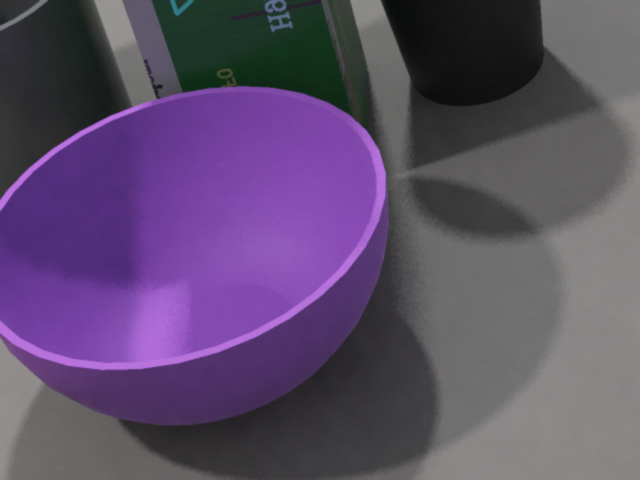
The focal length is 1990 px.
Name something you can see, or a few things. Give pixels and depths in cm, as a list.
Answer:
- bowl (193, 253): 72.9 cm

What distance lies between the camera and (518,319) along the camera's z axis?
67.8 centimetres

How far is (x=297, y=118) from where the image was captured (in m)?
0.705

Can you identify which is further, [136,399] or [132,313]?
[132,313]

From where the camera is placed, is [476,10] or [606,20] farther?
[606,20]

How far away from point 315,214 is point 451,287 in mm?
56

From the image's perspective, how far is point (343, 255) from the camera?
0.697 metres

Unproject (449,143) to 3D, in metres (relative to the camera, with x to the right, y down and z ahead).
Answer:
(0.050, -0.037, 0.760)

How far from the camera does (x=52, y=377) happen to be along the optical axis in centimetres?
63.2

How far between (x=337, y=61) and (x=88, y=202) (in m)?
0.104

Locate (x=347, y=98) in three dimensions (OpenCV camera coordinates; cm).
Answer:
(1.0, -5.2, 72.7)

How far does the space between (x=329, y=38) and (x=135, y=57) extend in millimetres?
167

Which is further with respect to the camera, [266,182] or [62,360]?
[266,182]

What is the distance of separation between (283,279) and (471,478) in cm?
12.2

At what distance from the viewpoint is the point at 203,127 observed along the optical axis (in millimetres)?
722

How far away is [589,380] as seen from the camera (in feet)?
2.127

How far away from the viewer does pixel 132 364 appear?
0.613 metres

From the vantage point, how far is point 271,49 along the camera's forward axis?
713 mm
